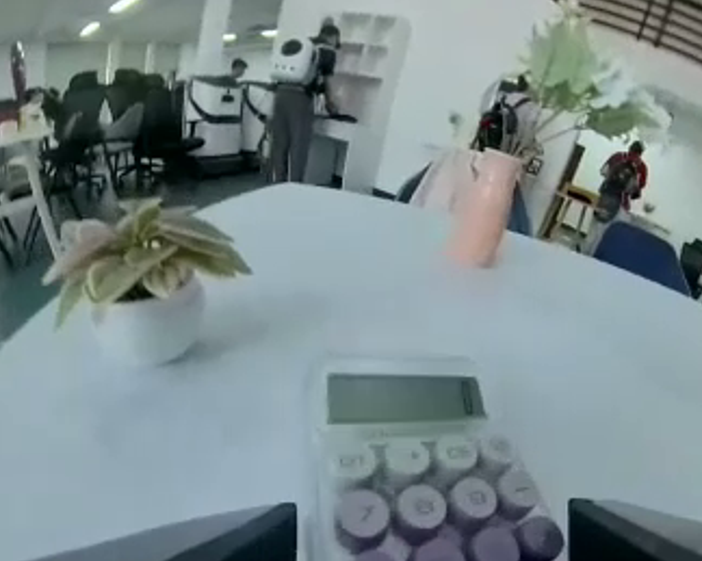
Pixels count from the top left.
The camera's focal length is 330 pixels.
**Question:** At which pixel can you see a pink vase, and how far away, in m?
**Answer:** (484, 209), 0.34 m

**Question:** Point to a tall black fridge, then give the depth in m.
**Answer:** There isn't a tall black fridge in this view.

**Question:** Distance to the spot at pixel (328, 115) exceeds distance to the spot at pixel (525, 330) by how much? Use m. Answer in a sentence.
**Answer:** The depth offset of the spot at pixel (328, 115) relative to the spot at pixel (525, 330) is 3.13 m.

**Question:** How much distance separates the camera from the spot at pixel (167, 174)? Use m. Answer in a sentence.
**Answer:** In this image, the depth of the spot at pixel (167, 174) is roughly 3.54 m.

